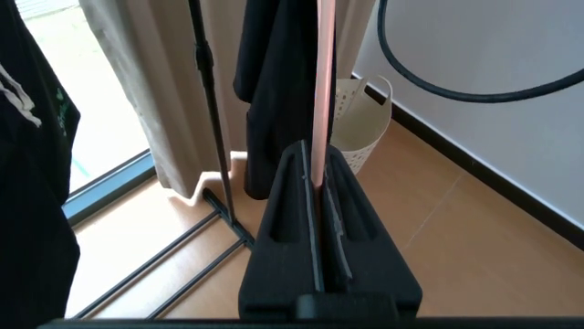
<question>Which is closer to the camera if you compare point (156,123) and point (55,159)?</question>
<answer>point (55,159)</answer>
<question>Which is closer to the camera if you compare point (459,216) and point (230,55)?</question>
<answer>point (230,55)</answer>
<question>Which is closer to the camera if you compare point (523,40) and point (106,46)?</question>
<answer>point (106,46)</answer>
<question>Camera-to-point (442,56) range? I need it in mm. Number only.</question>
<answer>1215</answer>
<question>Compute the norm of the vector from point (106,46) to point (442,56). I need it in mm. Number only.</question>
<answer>1192</answer>
